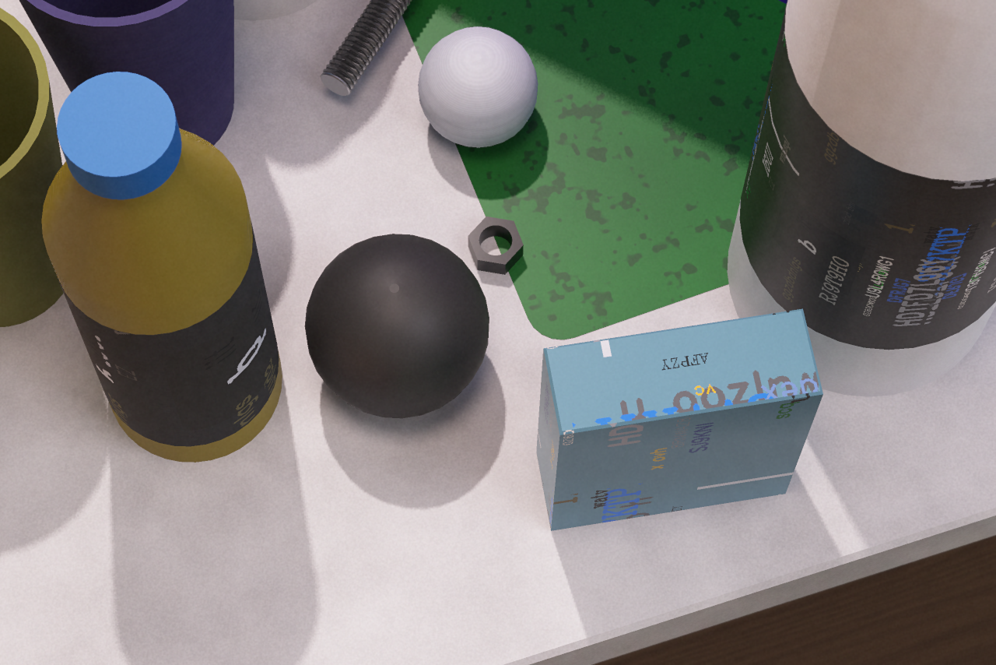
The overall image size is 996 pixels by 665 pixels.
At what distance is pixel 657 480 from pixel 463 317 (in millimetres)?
77

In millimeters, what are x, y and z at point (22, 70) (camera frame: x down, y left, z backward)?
(-78, 141, -682)

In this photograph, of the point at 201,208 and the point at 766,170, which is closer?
the point at 201,208

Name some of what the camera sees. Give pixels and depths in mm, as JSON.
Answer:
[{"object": "nut", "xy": [496, 230], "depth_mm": 759}, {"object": "box", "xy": [675, 418], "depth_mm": 646}]

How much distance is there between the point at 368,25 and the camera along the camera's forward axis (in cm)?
77.2

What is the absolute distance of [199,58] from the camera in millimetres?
708

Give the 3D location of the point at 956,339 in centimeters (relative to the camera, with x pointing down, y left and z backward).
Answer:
(0.2, -14.3, -71.4)

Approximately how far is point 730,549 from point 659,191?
126mm

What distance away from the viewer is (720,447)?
67.6 cm

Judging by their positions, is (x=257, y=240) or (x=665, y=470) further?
(x=257, y=240)

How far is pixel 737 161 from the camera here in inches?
30.50

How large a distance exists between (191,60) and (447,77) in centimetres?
8.7

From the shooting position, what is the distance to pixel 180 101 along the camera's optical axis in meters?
0.727

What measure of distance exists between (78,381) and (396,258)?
4.71 inches

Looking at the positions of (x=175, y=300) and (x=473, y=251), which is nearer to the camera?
(x=175, y=300)

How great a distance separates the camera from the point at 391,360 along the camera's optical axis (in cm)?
69.2

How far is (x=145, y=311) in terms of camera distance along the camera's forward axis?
620 millimetres

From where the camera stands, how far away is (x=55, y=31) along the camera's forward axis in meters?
0.679
